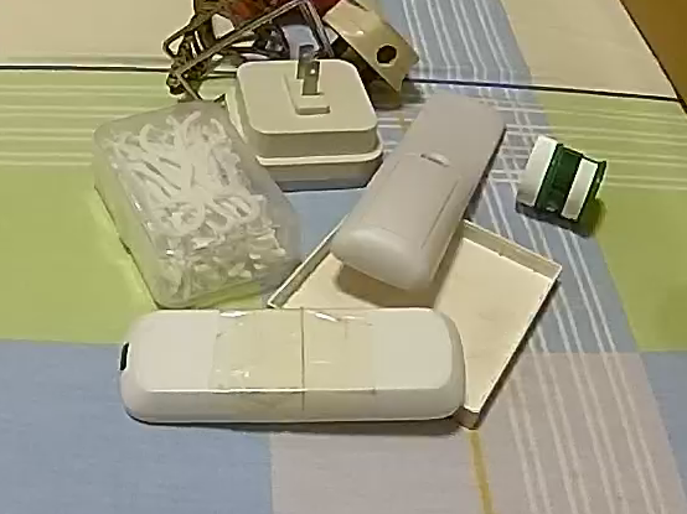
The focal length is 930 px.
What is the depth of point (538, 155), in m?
0.384
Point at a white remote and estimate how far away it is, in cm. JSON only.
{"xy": [294, 369], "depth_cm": 30.4}
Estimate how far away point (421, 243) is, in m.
0.342
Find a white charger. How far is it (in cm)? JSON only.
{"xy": [309, 121], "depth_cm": 38.3}
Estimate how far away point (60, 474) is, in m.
0.291
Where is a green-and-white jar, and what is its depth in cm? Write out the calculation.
Pixel: (563, 183)
Edges: (523, 168), (595, 199)
Size in pixels = sqrt((595 - 523)^2 + (199 - 168)^2) = 78 px
Real size ≈ 3.4 cm
Depth = focal length * real size / size in pixels = 930 * 3.4 / 78 = 40.5 cm
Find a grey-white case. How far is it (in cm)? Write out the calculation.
Pixel: (424, 196)
Edges: (381, 167), (468, 210)
Size in pixels = sqrt((468 - 381)^2 + (210 - 167)^2) = 97 px
Real size ≈ 3.9 cm
Depth = focal length * real size / size in pixels = 930 * 3.9 / 97 = 37.4 cm
